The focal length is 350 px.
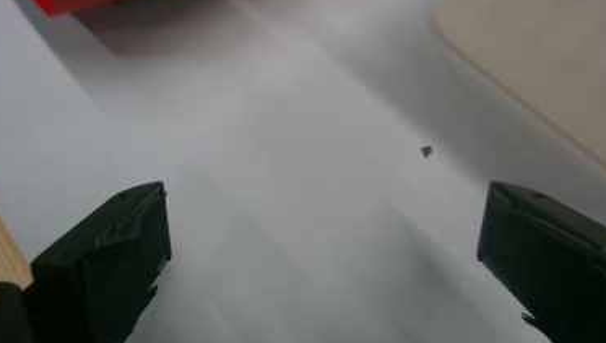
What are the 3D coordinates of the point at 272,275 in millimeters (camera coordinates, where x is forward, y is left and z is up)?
(113, 10, -33)

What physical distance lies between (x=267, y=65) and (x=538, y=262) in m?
0.12

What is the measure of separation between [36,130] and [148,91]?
0.140 feet

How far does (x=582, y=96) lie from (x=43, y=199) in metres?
0.19

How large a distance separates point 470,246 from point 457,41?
0.08 metres

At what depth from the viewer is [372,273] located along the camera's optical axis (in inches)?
4.54

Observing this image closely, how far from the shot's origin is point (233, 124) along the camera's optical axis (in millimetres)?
136

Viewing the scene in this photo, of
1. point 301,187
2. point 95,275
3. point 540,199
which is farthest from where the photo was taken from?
point 301,187

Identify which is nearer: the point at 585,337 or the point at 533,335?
the point at 585,337

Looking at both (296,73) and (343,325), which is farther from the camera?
(296,73)

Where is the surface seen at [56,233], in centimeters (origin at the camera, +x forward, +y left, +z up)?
(11.3, 8.1, -2.0)

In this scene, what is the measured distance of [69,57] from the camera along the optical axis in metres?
0.14

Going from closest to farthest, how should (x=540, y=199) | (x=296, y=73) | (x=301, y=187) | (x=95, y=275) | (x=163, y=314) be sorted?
(x=95, y=275)
(x=540, y=199)
(x=163, y=314)
(x=301, y=187)
(x=296, y=73)

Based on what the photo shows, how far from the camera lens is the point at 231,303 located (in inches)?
4.27

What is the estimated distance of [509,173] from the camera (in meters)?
0.14

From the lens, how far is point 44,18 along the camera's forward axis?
0.499ft

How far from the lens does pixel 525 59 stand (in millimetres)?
128

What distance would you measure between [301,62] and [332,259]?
83mm

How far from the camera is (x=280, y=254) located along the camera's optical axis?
0.12m

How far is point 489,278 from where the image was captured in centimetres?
11.7

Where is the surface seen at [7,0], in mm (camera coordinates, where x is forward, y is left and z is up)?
(155, 133, 77)

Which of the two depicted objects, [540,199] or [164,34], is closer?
[540,199]

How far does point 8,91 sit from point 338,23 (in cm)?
13.9
